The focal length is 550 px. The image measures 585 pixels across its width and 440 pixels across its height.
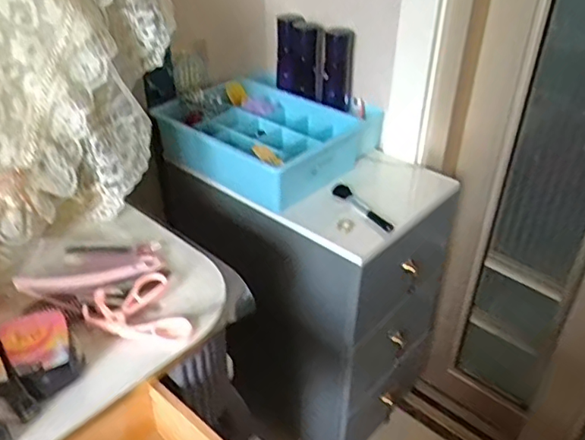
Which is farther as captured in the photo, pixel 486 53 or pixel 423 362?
pixel 423 362

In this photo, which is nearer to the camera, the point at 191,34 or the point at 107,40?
the point at 107,40

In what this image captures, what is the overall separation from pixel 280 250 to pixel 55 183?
13.19 inches

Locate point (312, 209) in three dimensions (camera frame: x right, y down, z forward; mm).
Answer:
(28, -15, 782)

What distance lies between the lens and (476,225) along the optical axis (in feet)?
3.48

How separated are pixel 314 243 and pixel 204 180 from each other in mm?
227

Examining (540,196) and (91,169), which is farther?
(540,196)

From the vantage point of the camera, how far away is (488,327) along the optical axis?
1.09 meters

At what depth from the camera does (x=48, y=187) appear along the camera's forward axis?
60.2 cm

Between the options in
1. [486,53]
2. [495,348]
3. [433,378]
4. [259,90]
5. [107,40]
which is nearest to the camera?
[107,40]

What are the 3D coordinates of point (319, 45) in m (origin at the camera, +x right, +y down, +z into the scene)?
(0.046, -0.293, 0.922)

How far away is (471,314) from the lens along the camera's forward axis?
44.03 inches

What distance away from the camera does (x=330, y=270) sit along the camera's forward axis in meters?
0.74

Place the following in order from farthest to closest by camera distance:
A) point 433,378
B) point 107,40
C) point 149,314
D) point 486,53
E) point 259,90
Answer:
point 433,378 > point 259,90 > point 486,53 > point 107,40 > point 149,314

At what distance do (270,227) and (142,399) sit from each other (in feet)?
1.08

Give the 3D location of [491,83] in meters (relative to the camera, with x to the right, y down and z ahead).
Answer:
(0.336, -0.231, 0.923)

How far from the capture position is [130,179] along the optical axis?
0.64 m

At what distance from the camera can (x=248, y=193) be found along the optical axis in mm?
795

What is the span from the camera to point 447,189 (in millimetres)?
860

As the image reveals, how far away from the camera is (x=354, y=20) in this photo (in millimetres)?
929

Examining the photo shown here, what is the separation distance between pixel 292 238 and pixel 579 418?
0.61 meters

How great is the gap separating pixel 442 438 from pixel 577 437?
27.6cm

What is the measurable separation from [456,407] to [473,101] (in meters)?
0.66
